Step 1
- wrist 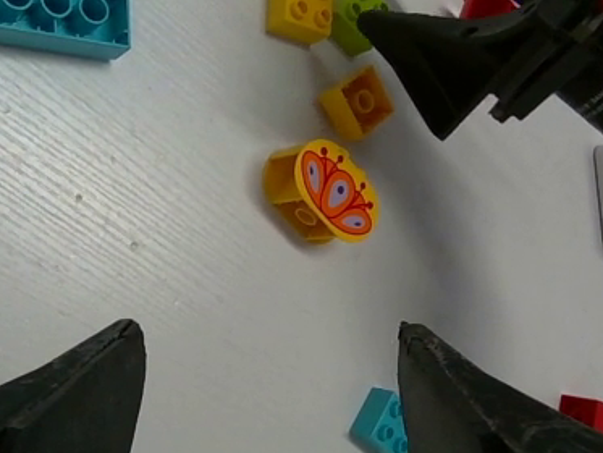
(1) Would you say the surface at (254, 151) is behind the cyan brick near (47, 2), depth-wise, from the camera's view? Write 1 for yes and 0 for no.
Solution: 1
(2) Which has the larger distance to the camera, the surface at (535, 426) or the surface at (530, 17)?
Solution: The surface at (530, 17)
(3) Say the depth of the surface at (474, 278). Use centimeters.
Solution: 45.7 cm
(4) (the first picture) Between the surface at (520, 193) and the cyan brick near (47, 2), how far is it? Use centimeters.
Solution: 36.1 cm
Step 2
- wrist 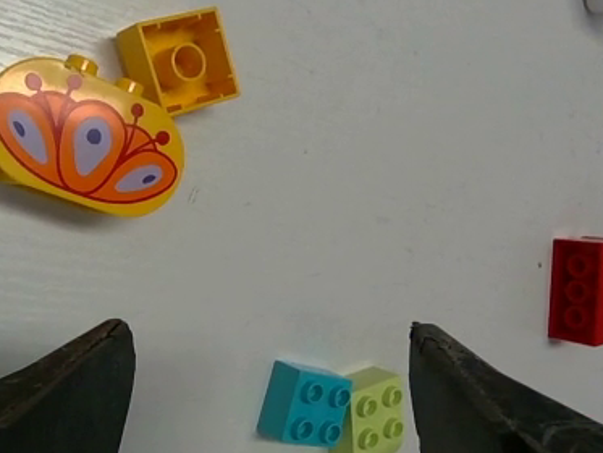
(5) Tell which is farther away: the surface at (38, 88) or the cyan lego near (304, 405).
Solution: The cyan lego near (304, 405)
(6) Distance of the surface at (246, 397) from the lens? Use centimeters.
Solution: 27.0 cm
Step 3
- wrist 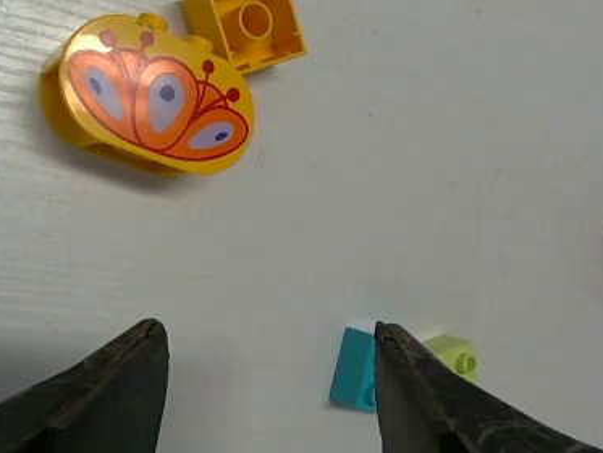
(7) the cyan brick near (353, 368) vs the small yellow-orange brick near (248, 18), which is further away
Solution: The cyan brick
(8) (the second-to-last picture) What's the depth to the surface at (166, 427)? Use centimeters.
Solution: 24.8 cm
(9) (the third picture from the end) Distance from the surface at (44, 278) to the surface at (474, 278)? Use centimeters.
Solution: 29.8 cm
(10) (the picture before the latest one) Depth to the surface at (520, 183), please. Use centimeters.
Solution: 37.4 cm
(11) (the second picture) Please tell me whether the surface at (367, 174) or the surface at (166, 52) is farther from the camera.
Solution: The surface at (367, 174)
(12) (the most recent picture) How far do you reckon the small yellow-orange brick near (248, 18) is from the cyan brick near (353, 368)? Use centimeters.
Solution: 14.4 cm
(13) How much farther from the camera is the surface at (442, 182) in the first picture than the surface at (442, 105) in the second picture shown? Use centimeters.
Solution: 11.1 cm
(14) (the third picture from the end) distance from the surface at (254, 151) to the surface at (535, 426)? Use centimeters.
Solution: 28.0 cm
